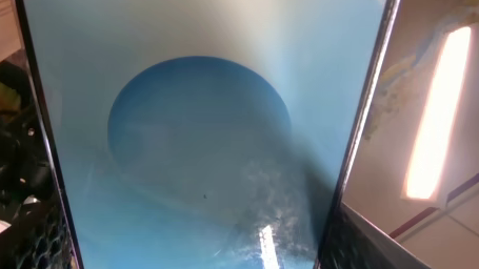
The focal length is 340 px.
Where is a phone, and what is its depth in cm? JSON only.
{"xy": [204, 15], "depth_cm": 6.4}
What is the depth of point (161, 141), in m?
0.077
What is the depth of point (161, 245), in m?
0.092
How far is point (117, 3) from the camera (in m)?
0.064
